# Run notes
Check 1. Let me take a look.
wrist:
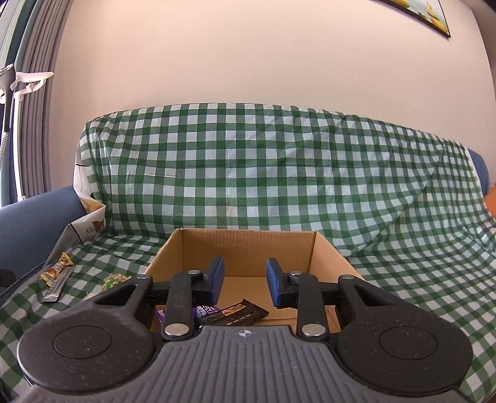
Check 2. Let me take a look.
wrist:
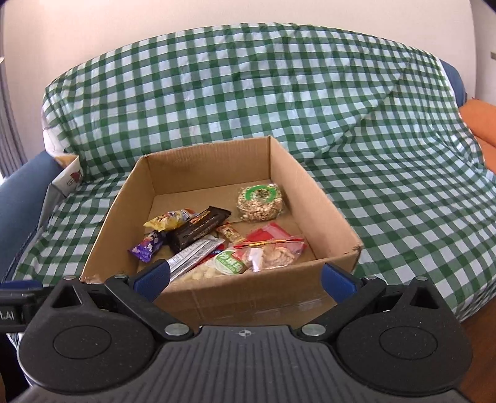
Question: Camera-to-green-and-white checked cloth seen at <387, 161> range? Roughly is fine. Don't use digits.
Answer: Six hundred twenty-five millimetres.

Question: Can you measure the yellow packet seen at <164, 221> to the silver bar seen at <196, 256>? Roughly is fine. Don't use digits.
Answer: Seventy-seven millimetres.

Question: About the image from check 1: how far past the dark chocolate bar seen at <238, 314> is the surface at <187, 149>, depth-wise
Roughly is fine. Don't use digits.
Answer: Three hundred sixty-seven millimetres.

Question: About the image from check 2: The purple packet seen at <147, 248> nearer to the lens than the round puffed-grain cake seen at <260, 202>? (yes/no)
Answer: Yes.

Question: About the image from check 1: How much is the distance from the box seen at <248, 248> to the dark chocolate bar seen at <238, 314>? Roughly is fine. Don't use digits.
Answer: One hundred fifty-four millimetres.

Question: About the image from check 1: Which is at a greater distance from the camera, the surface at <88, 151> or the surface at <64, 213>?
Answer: The surface at <88, 151>.

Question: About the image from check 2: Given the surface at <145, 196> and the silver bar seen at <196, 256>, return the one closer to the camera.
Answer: The silver bar seen at <196, 256>.

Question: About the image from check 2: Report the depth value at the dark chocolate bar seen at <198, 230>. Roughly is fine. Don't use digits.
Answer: Three hundred sixty-seven millimetres.

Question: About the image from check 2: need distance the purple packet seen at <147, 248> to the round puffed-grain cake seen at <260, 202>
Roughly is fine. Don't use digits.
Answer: Two hundred five millimetres.

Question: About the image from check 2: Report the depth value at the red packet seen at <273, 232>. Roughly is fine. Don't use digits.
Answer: Three hundred fifty-nine millimetres.

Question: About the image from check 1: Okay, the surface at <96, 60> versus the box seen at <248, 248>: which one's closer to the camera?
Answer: The box seen at <248, 248>.

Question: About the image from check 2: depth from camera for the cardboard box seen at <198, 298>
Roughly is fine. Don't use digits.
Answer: One hundred ninety millimetres.

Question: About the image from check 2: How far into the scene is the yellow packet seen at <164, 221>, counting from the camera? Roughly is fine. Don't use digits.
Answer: Three hundred forty-eight millimetres.

